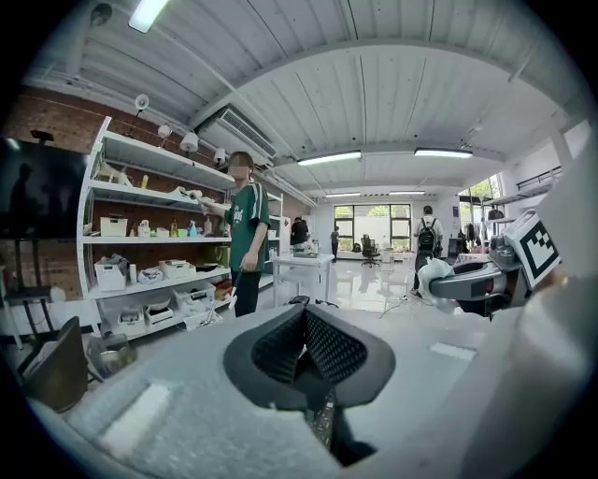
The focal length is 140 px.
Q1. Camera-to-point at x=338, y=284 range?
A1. The camera depth at the point at x=338, y=284 is 300 cm.

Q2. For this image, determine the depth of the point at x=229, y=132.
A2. Seen from the camera, the point at x=229, y=132 lies at a depth of 167 cm.

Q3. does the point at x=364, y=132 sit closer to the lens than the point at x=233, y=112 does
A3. Nope

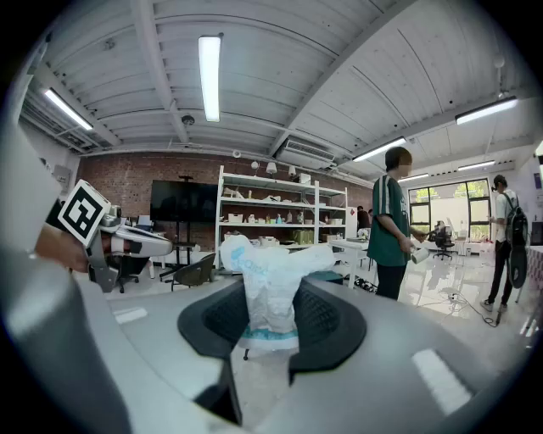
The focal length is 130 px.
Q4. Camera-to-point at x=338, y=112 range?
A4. The camera depth at the point at x=338, y=112 is 163 cm.

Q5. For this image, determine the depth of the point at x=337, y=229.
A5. Seen from the camera, the point at x=337, y=229 lies at a depth of 324 cm.

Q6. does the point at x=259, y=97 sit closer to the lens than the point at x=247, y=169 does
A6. Yep

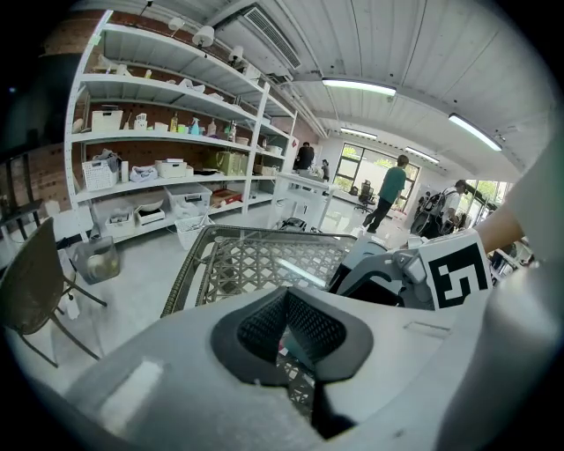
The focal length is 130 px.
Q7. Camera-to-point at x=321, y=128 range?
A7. The camera depth at the point at x=321, y=128 is 401 cm.

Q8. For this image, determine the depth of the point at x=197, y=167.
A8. Seen from the camera, the point at x=197, y=167 lies at a depth of 168 cm.

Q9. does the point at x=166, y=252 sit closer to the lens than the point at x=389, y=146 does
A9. Yep

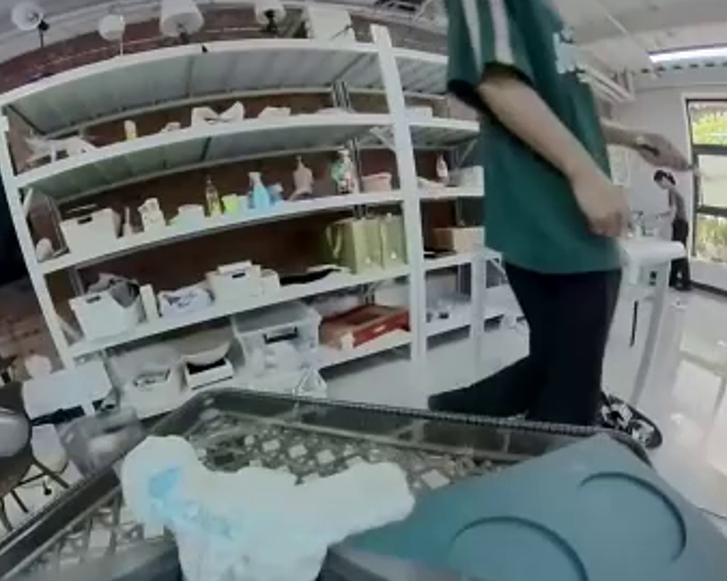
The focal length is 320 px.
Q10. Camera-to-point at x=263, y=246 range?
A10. The camera depth at the point at x=263, y=246 is 213 cm.

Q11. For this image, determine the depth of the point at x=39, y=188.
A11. Seen from the camera, the point at x=39, y=188 lies at a depth of 108 cm.

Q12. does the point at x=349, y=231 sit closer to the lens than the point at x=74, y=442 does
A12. Nope

